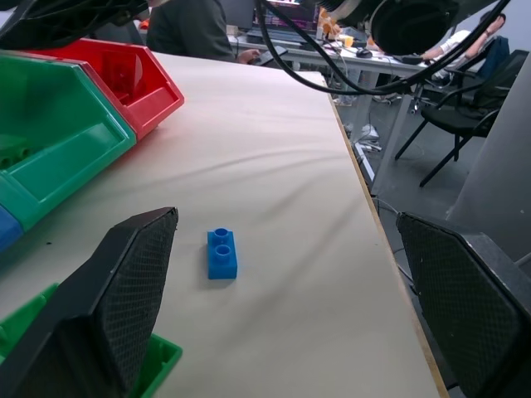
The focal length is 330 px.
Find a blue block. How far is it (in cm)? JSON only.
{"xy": [220, 240], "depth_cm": 19.6}
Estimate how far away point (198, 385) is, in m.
0.130
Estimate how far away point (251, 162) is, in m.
0.314
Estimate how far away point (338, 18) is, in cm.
26.9
